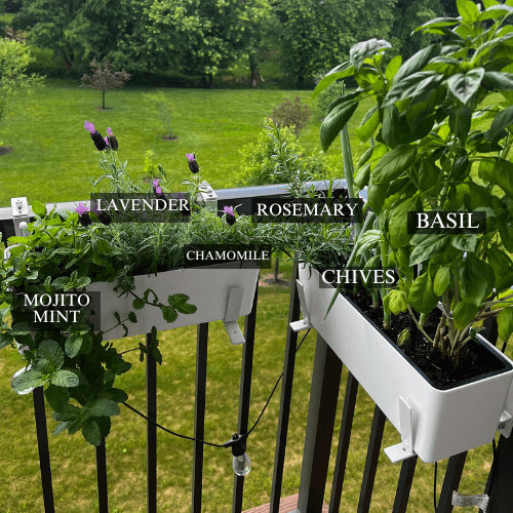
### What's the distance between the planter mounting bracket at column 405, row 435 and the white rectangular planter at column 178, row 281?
0.53 meters

